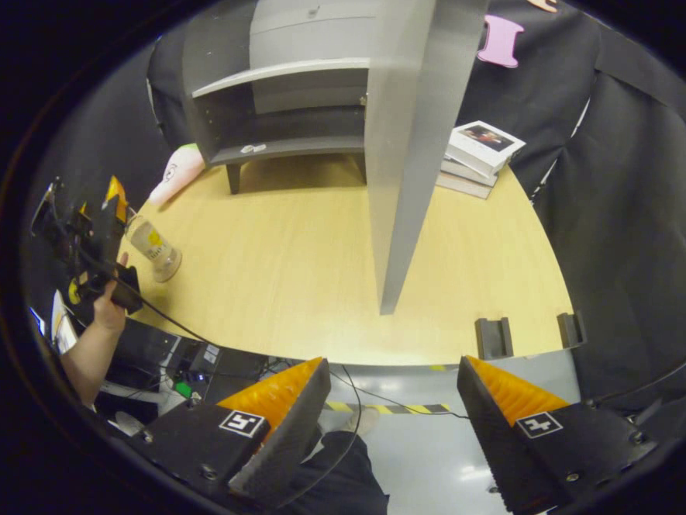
<question>The surface at column 318, row 313 — depth? (in mm)</question>
<answer>360 millimetres</answer>
<question>Point to a cabinet.</question>
<answer>column 283, row 98</answer>
